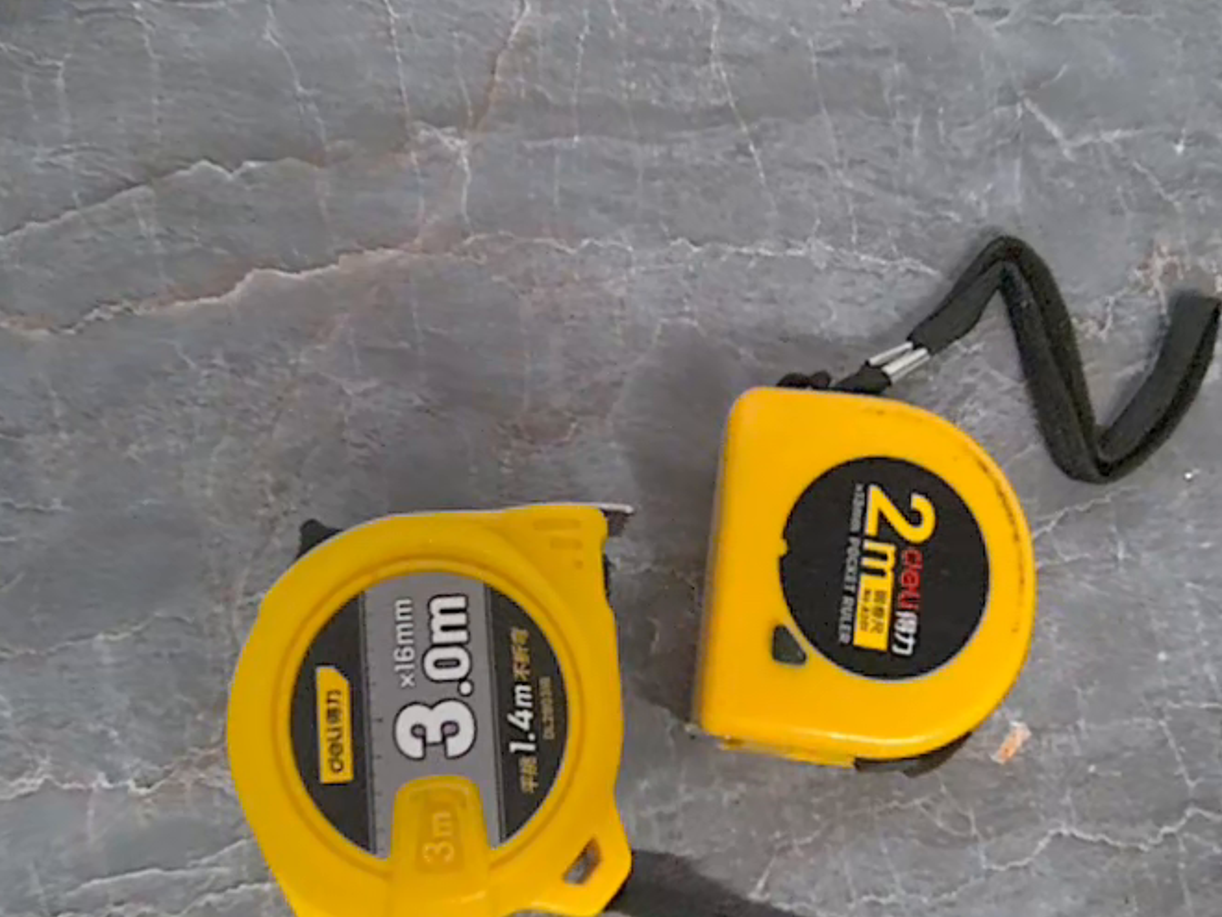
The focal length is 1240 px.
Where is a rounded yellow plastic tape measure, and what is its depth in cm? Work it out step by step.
Location: (432, 673)
Opposite edges: (227, 742), (621, 716)
Apparent size = sqrt((621 - 227)**2 + (742 - 716)**2) = 395 px
True size ~ 5.7 cm
Depth = focal length * true size / apparent size = 1240 * 5.7 / 395 = 17.9 cm
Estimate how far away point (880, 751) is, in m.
0.198
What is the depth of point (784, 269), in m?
0.239
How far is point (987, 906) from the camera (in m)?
0.220
